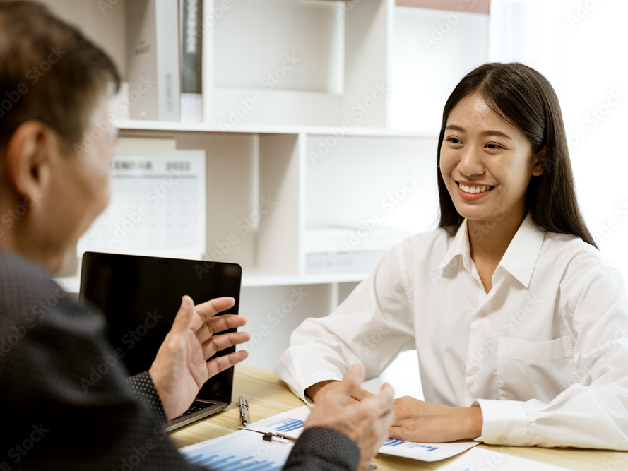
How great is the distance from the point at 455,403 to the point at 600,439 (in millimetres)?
413

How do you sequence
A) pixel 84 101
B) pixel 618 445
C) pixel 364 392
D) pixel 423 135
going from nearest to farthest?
1. pixel 84 101
2. pixel 618 445
3. pixel 364 392
4. pixel 423 135

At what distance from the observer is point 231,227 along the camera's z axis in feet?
6.90

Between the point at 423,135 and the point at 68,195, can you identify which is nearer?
the point at 68,195

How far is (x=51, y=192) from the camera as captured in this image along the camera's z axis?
0.61 meters

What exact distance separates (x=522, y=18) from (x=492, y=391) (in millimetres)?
1483

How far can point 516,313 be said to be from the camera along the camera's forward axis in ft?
4.44

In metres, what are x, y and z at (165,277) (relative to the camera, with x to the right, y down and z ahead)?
(-0.31, 0.09, 1.28)

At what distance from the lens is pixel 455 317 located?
1.46 m

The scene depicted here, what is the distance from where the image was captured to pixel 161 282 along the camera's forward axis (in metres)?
1.28

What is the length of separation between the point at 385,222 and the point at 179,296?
1186 millimetres

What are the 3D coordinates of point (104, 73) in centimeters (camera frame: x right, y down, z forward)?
(-21, -17, 63)

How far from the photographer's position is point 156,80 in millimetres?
1682

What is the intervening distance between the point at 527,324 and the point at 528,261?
0.44 ft

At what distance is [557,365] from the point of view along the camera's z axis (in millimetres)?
1311

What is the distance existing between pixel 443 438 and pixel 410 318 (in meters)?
0.52

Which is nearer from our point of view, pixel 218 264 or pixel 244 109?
pixel 218 264

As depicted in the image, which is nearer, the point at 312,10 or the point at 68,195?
the point at 68,195

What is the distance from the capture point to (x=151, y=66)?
1703 millimetres

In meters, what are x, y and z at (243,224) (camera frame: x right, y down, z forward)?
(-0.24, -0.04, 2.12)

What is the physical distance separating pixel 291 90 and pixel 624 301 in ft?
4.21

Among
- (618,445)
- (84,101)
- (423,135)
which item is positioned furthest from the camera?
(423,135)

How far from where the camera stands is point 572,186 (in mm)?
1392
